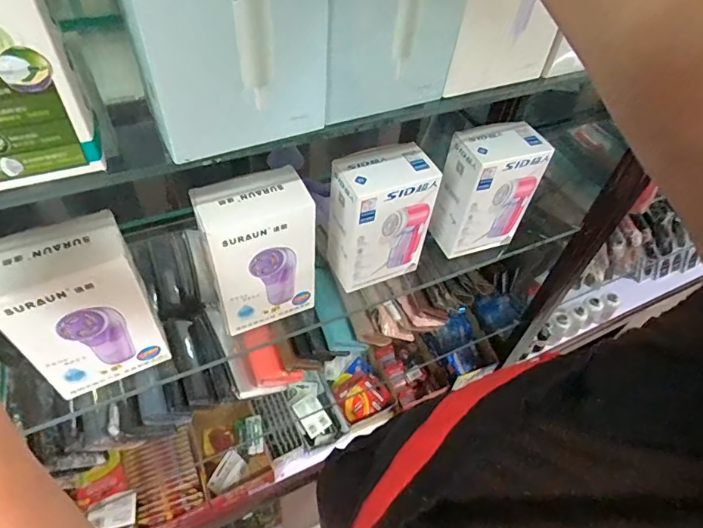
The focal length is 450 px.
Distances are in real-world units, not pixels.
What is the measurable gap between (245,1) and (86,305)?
311 mm

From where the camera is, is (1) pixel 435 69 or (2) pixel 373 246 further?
(2) pixel 373 246

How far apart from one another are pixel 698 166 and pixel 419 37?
23.9cm

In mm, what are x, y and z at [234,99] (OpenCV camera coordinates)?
(-83, -118, 315)

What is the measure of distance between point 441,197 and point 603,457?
51.3cm

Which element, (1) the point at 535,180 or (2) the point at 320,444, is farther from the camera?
(2) the point at 320,444

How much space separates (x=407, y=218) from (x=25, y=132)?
0.400 m

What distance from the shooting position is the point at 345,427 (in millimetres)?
1066

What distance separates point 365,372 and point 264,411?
255 millimetres

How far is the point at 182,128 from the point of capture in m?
0.311

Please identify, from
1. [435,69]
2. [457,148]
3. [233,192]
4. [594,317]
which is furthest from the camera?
[594,317]

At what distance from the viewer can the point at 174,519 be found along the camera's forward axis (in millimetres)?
905

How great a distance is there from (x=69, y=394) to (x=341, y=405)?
0.675 metres

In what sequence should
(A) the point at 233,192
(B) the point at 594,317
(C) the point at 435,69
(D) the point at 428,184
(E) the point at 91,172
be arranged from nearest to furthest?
1. (E) the point at 91,172
2. (C) the point at 435,69
3. (A) the point at 233,192
4. (D) the point at 428,184
5. (B) the point at 594,317

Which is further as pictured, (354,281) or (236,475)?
(236,475)

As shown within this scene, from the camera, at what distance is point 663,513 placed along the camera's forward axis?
0.173 meters

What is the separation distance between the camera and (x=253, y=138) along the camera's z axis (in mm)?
345

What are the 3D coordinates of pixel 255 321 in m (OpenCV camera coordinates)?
(-0.122, 0.073, 0.577)

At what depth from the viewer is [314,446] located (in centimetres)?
102.7

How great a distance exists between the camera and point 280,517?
136.1 cm

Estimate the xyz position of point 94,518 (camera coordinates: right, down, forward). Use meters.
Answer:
(-0.482, 0.475, 0.860)

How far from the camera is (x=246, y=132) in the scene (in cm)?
33.9

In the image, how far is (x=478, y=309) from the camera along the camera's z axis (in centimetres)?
117.1
